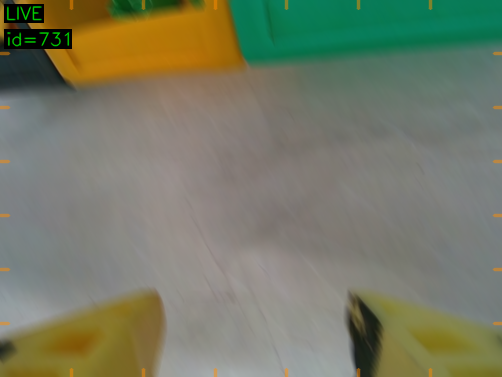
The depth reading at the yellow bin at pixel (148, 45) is 17 centimetres.
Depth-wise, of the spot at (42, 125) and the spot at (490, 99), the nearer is the spot at (490, 99).
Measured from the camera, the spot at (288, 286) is 15 centimetres away.
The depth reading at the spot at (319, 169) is 16 centimetres.
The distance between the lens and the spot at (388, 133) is 15 centimetres.
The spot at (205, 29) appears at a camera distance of 15 centimetres.
